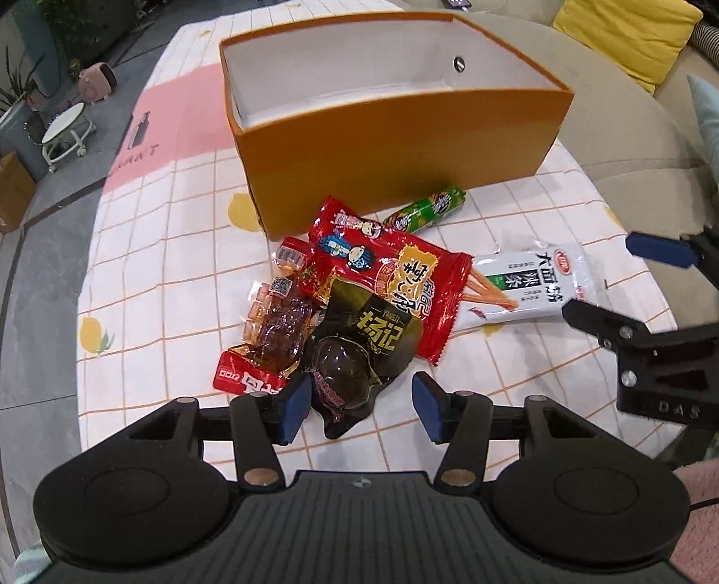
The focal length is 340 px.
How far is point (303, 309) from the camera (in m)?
0.226
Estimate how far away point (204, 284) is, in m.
0.254
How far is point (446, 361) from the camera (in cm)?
23.1
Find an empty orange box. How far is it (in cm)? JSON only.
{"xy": [395, 139], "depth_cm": 21.7}
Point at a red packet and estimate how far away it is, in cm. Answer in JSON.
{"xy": [390, 273], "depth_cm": 22.8}
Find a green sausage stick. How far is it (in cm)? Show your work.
Pixel: (427, 209)
Opposite edges: (420, 199), (432, 224)
Apparent size = √((432 - 420)² + (224 - 199)²) = 28 px
Real size ≈ 2.3 cm
Depth = focal length · real size / apparent size = 340 · 2.3 / 28 = 27.9 cm
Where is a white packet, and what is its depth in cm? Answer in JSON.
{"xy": [531, 284], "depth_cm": 22.7}
